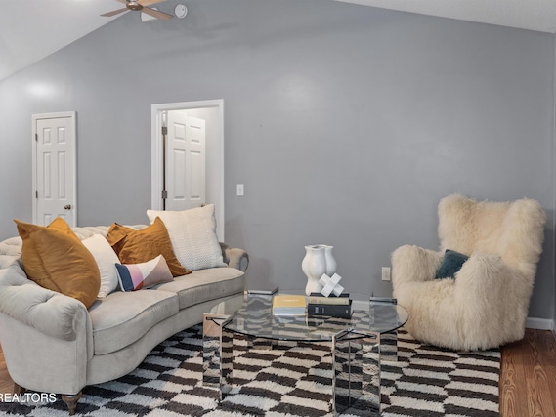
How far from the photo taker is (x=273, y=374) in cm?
283

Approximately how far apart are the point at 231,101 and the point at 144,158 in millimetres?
1135

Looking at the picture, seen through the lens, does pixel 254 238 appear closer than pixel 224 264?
No

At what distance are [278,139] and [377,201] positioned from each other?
3.55 ft

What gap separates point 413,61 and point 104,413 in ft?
11.3

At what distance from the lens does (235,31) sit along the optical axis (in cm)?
484

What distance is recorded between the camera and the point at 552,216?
12.6 ft

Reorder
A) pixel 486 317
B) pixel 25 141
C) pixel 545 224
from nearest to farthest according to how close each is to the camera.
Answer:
pixel 486 317, pixel 545 224, pixel 25 141

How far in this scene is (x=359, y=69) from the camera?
4407 mm

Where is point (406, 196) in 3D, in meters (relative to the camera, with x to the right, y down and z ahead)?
(1.08, -0.10, 4.27)

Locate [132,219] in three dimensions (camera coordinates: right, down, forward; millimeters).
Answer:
(-1515, 112, 5328)

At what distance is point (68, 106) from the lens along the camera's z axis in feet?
18.4

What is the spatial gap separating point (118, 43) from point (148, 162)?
4.27 ft

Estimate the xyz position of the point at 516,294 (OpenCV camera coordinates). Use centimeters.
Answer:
(155, 56, 331)

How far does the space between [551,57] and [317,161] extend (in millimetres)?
1989

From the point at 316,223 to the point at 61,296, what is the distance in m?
2.63

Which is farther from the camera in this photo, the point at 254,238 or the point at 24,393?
the point at 254,238

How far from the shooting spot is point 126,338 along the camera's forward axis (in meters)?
2.52

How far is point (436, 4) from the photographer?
3.88 meters

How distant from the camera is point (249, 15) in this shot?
4.78m

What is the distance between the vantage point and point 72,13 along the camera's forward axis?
5049 millimetres

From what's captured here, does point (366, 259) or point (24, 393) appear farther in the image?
point (366, 259)

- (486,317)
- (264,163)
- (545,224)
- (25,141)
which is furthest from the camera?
(25,141)
